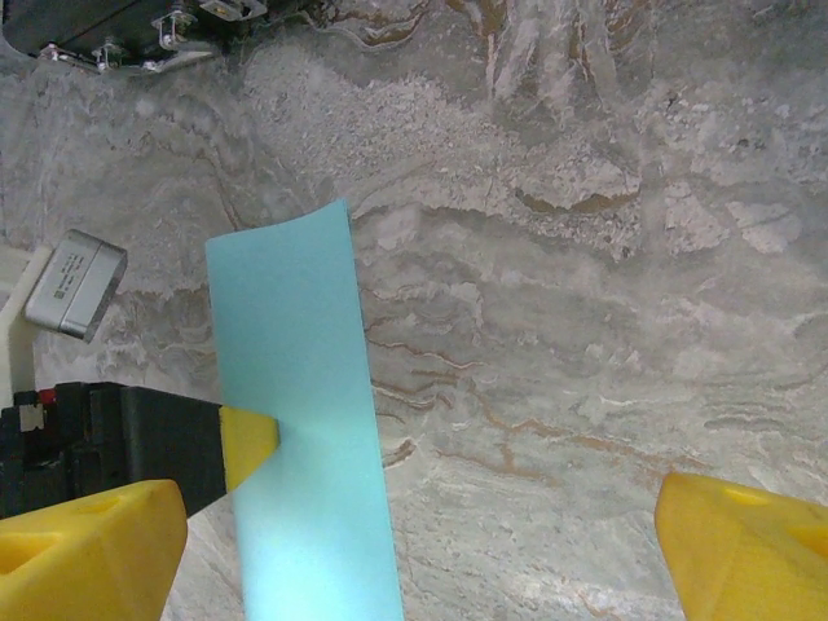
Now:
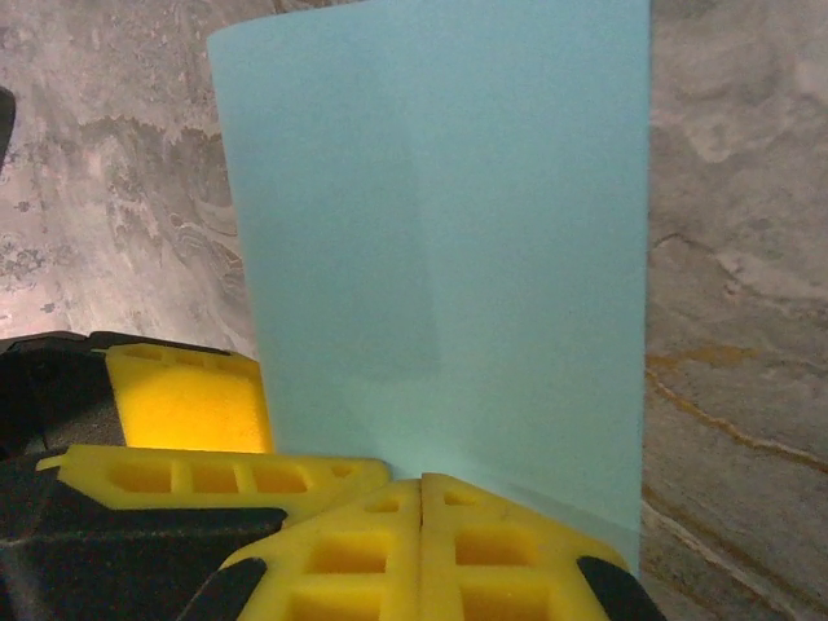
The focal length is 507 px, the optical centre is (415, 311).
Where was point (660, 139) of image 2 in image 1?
[355, 261]
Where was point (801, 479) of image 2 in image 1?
[400, 351]
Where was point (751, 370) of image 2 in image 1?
[385, 323]
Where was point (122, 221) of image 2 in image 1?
[112, 362]
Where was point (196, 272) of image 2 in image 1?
[173, 375]
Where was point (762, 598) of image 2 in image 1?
[402, 400]
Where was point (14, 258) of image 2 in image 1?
out of view
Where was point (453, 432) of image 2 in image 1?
[310, 391]
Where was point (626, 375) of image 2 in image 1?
[359, 339]
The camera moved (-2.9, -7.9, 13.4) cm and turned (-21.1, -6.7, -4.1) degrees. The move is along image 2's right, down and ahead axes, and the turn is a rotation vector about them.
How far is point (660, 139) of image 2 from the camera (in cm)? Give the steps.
Match in image 1: (355, 261)
Lens distortion: small
Without the rotation = (355, 261) rotated by (21.1, 6.7, 4.1) degrees = (423, 54)
Parallax in x = 423 − 660 = -237 px
Pixels from centre = 423 − 415 = 8 px
Depth = (focal length × move right − pixels from centre × move ahead) ÷ parallax = (507 × (-2.9) − 8 × 13.4) ÷ (-237) = (-1470.3 − 107.2) ÷ (-237) = -1577.5 ÷ (-237) = 6.7 cm
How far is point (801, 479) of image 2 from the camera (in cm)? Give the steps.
Match in image 1: (400, 351)
Lens distortion: small
Without the rotation = (400, 351) rotated by (21.1, 6.7, 4.1) degrees = (465, 161)
Parallax in x = 465 − 801 = -336 px
Pixels from centre = 465 − 415 = 50 px
Depth = (focal length × move right − pixels from centre × move ahead) ÷ parallax = (507 × (-2.9) − 50 × 13.4) ÷ (-336) = (-1470.3 − 670) ÷ (-336) = -2140.3 ÷ (-336) = 6.4 cm
